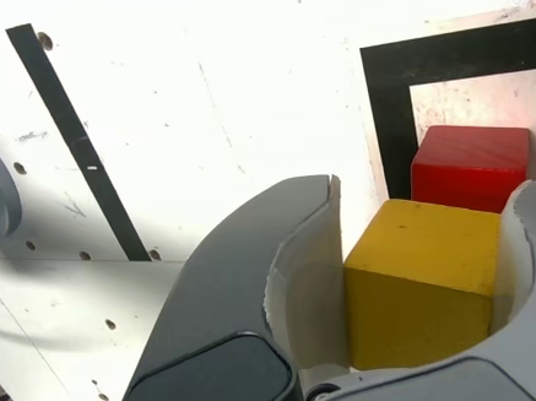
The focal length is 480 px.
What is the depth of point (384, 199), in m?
0.23
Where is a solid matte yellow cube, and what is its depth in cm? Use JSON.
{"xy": [411, 316], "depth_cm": 12.1}
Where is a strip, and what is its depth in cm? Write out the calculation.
Location: (23, 41)
Edge pixels: (17, 25), (142, 260)
Apparent size = sqrt((142 - 17)^2 + (260 - 25)^2) = 266 px
Physical size ≈ 14.9 cm
Distance = focal length * physical size / apparent size = 480 * 14.9 / 266 = 26.9 cm
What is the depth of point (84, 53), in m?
0.24
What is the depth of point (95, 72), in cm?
24.7
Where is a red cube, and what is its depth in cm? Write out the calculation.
Location: (471, 168)
Edge pixels: (413, 160), (525, 172)
Apparent size = sqrt((525 - 413)^2 + (172 - 160)^2) = 113 px
Physical size ≈ 3.9 cm
Distance = focal length * physical size / apparent size = 480 * 3.9 / 113 = 16.6 cm
